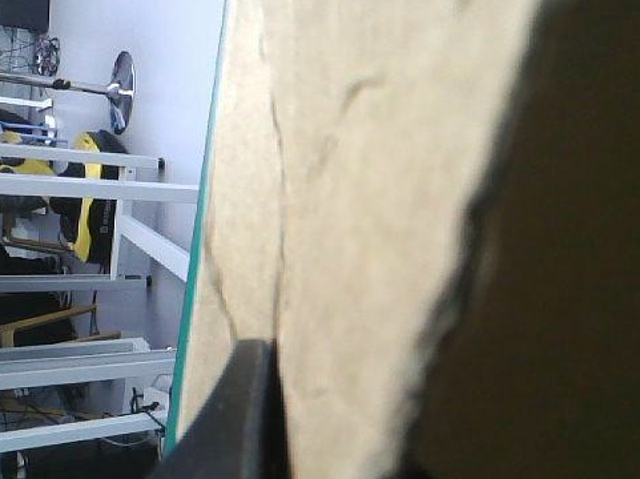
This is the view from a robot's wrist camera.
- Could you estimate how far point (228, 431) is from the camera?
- 8.5 cm
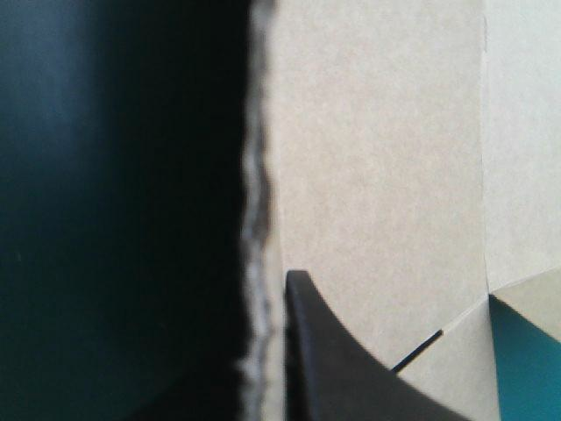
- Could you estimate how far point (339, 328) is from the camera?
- 8.6 cm
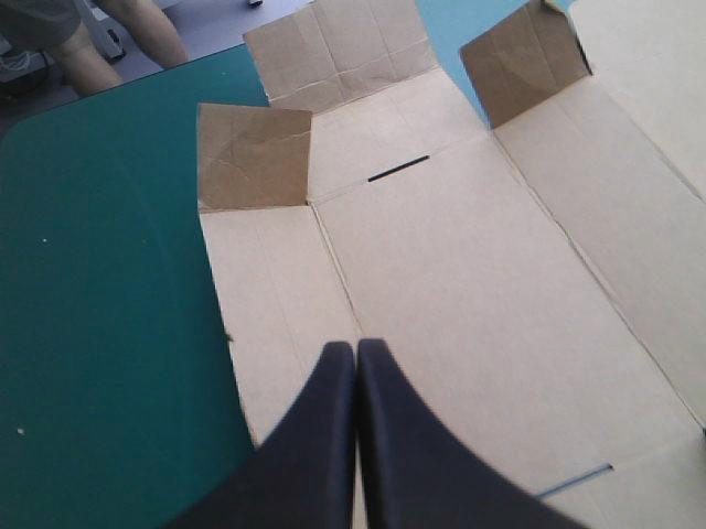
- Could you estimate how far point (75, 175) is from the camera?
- 57.0 cm
